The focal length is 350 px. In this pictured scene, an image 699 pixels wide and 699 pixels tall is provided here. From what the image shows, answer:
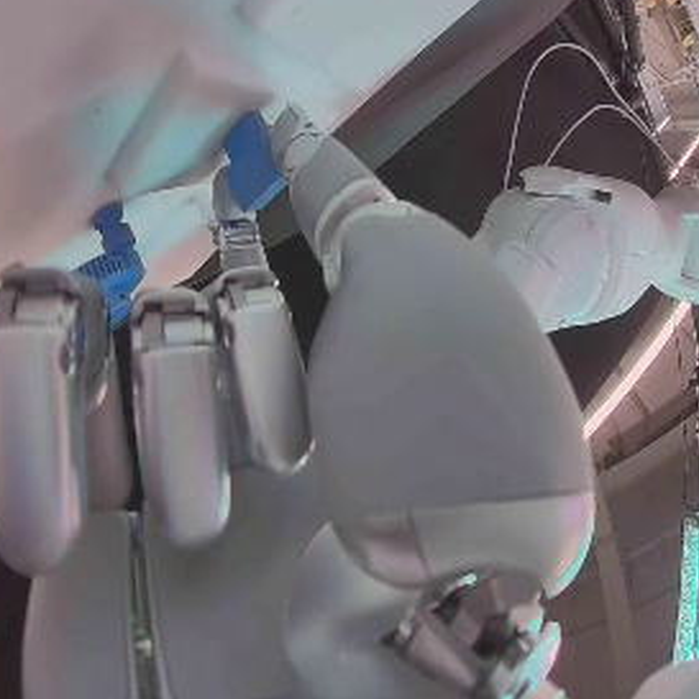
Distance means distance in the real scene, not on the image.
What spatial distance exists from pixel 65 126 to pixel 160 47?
3.1cm

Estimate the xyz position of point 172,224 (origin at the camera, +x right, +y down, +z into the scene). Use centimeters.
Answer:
(-10.1, -5.4, 17.4)

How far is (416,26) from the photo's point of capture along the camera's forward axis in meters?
0.138

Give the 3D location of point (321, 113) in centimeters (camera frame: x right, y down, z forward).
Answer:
(-1.4, -9.9, 16.3)

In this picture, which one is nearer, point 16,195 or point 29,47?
point 29,47

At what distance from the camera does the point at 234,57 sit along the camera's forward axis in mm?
85

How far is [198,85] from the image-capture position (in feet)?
0.265

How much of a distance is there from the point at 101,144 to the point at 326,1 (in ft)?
0.256

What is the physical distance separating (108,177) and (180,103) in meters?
0.040

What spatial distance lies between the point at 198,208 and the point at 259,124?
0.091 metres

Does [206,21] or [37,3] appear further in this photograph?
[206,21]

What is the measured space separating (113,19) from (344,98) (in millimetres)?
151

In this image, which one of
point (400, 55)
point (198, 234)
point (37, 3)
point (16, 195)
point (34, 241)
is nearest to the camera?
point (37, 3)

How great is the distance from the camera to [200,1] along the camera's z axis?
60 mm

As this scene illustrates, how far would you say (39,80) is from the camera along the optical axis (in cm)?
4.5

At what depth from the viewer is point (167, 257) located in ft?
0.729

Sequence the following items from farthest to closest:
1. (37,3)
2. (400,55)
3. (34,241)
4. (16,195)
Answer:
(400,55) > (34,241) > (16,195) > (37,3)

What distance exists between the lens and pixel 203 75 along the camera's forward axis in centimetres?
7.9

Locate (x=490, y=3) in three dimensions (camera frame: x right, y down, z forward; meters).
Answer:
(0.108, -0.190, 0.182)

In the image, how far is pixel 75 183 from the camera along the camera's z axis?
0.272 feet

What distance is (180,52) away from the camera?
0.070 meters

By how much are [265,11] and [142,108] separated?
0.143 feet

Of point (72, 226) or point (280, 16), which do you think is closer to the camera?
point (280, 16)
